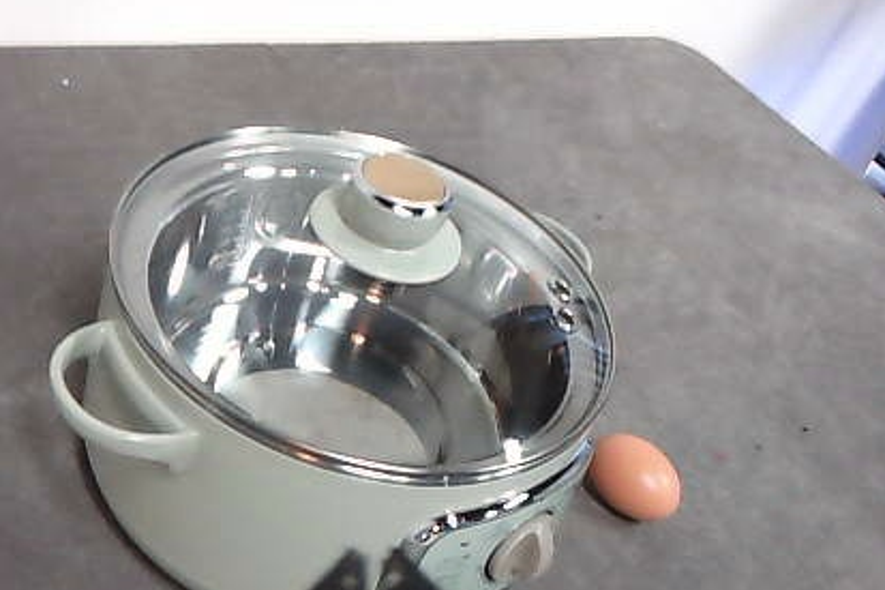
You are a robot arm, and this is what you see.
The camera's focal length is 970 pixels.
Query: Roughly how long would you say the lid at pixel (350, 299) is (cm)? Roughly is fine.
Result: 24 centimeters
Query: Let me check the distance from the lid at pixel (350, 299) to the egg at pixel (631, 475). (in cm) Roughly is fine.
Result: 19 centimeters
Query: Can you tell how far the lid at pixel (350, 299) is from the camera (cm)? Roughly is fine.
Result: 55 centimeters
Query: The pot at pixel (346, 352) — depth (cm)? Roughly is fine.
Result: 57 centimeters
